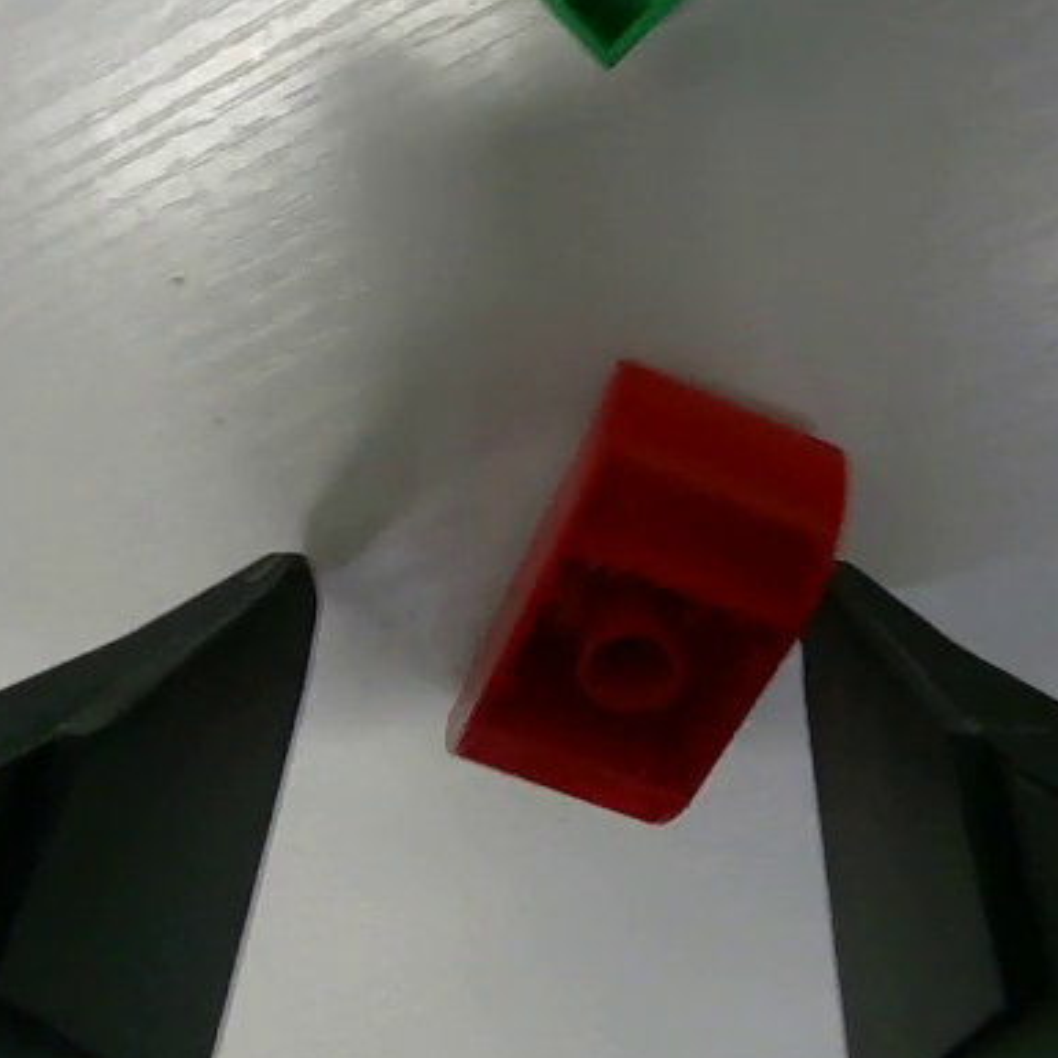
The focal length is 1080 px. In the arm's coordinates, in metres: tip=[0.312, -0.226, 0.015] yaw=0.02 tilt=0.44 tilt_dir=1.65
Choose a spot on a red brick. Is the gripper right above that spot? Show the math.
Red brick: at (655, 594)
Going straight down, the gripper lands at: (536, 586)
Error right in the picture ≈ 0.015 m
Error up in the picture ≈ 0.008 m
Picture right, in the arm's axes = (cos(yaw), sin(yaw)) = (cos(0.02), sin(0.02)) = (1.000, 0.020)
Picture up, in the arm's axes = (-sin(yaw), cos(yaw)) = (-0.020, 1.000)
Move = error right * picture right + error up * picture up = 0.015 * (1.000, 0.020) + 0.008 * (-0.020, 1.000) = (0.015, 0.008) m
Goal = tip + move = (0.312, -0.226) + (0.015, 0.008) = (0.327, -0.218) m
Length of the move = sqrt(0.015^2 + 0.008^2) = 0.017 m
Lined up (within 0.02 m)? 0.017 < 0.02, so yes
